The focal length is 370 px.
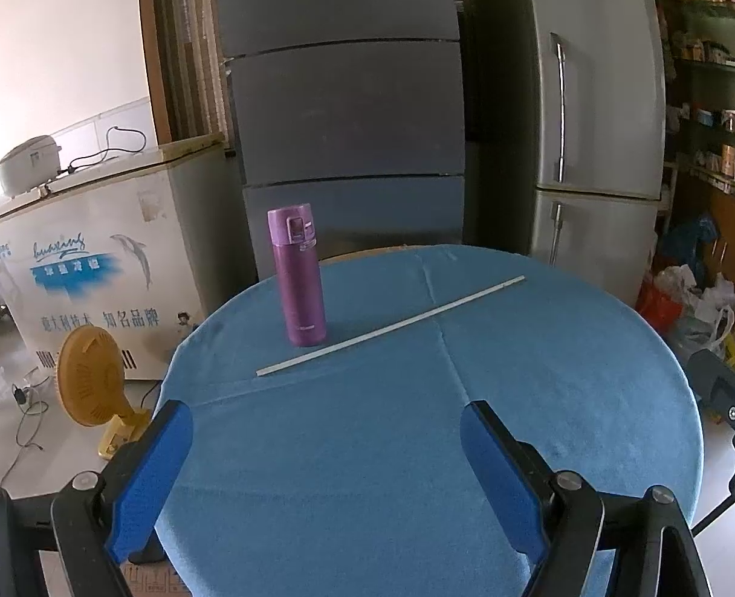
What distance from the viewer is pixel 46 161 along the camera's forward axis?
0.96 meters

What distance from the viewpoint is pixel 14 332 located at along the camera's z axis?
5.491 ft

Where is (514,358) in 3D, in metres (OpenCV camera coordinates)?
(0.226, 0.089, 0.532)

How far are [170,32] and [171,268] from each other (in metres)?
1.16

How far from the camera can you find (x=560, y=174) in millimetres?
899

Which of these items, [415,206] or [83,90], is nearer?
[415,206]

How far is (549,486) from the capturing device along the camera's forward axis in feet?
0.25

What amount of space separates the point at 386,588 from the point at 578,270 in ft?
3.53

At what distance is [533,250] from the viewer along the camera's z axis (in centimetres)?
104.0

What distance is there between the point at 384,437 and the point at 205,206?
3.428 ft

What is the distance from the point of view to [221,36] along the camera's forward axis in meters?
0.68

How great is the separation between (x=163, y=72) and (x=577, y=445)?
1883mm

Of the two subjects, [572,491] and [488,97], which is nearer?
[572,491]

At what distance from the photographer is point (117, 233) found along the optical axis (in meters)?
0.97

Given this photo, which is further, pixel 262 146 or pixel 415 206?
pixel 415 206

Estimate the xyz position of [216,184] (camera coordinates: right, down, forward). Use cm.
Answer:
(-55.5, -43.1, 126.0)

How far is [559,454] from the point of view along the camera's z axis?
0.37 meters

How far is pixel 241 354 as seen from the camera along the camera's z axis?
561 millimetres

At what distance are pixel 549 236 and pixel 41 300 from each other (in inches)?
72.81

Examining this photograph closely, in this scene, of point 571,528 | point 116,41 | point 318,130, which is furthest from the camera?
point 116,41

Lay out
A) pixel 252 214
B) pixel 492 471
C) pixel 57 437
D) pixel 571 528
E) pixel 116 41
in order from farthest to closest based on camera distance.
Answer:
pixel 116 41
pixel 57 437
pixel 252 214
pixel 492 471
pixel 571 528

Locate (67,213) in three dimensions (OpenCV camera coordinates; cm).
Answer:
(-98.1, -29.2, 91.0)

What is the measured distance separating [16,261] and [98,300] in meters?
0.46
